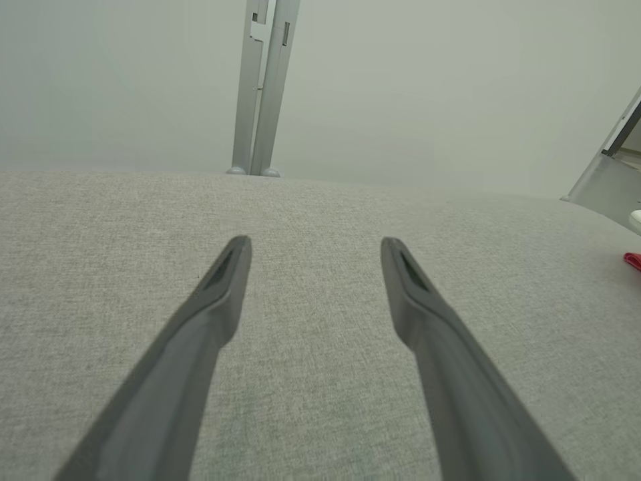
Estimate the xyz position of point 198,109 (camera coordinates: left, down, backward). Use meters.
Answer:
(0.211, -0.229, -0.547)

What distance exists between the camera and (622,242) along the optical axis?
0.429 meters

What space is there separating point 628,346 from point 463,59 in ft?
1.979

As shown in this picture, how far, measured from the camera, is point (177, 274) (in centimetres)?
18.9

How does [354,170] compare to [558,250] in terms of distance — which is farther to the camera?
[354,170]

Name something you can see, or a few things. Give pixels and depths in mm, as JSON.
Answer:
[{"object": "metal post", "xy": [263, 87], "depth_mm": 562}]

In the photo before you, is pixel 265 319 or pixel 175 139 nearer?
pixel 265 319

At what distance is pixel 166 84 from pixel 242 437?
55.1 centimetres

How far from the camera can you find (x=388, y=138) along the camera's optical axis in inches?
27.77

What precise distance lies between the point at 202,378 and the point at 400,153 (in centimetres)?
73.8

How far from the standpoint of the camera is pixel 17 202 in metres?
0.210

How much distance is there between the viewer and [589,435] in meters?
0.171

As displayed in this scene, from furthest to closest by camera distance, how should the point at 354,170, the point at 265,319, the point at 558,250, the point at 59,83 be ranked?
1. the point at 354,170
2. the point at 59,83
3. the point at 558,250
4. the point at 265,319

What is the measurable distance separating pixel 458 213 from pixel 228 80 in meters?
0.426

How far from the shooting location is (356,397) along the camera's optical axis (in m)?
0.155

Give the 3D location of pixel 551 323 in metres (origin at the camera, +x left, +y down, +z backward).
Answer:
(-0.165, 0.060, -0.237)

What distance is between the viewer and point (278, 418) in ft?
0.456

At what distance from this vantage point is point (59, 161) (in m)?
0.521
